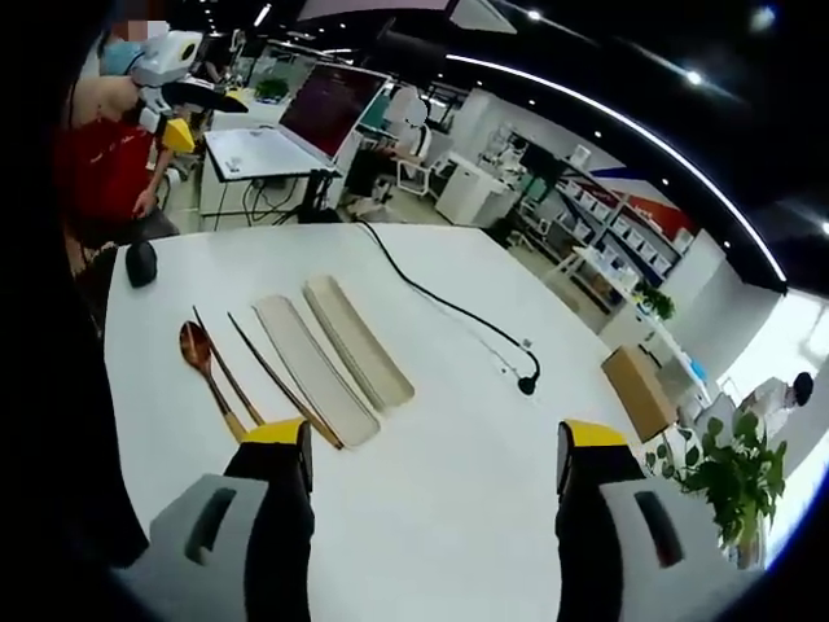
To fit around the cutlery case @ 340,347, the fingers should spread 2.1 inches.
Weighing the cutlery case @ 340,347 against the white counter @ 428,520 for camera distance, the nearer is the white counter.
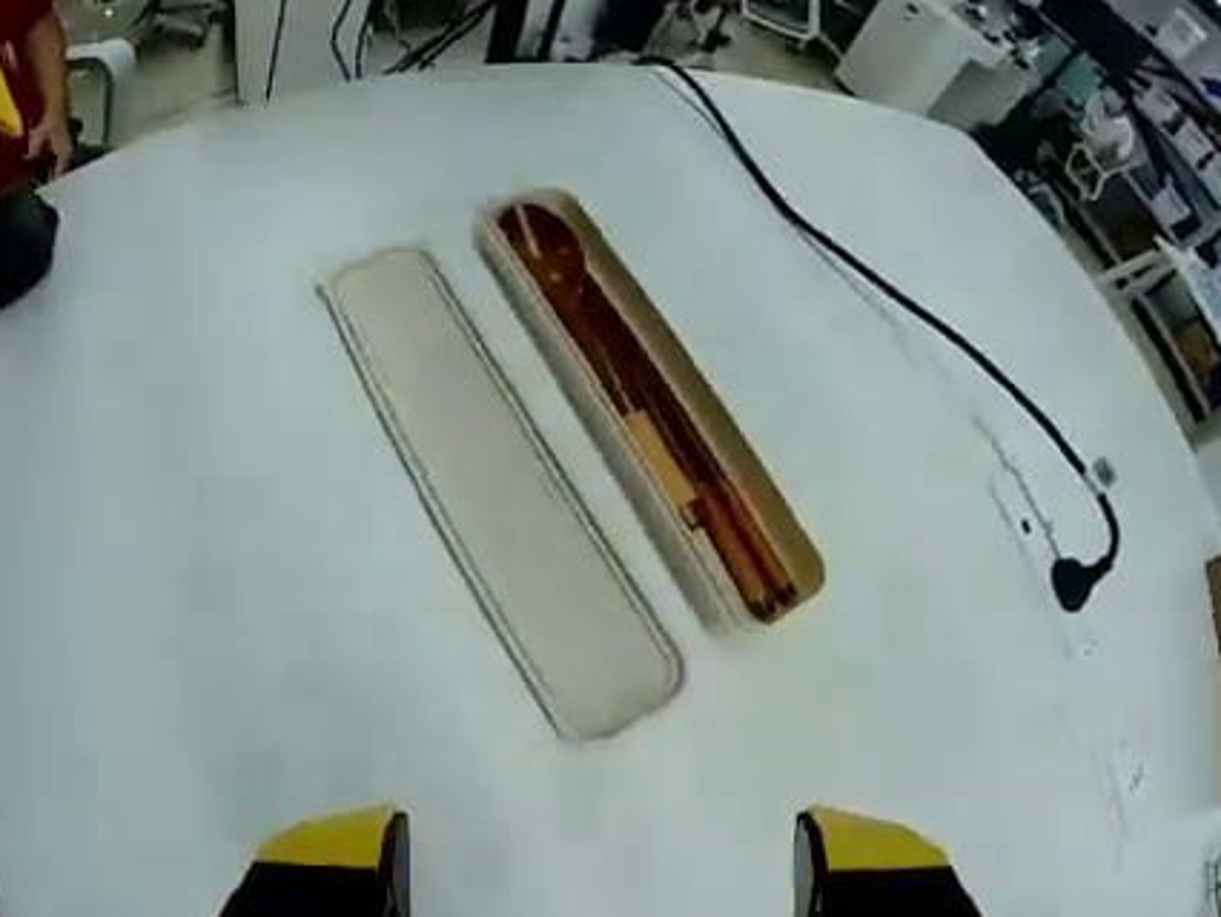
To fit around the pale flat lid @ 494,488, the fingers should spread 2.2 inches.
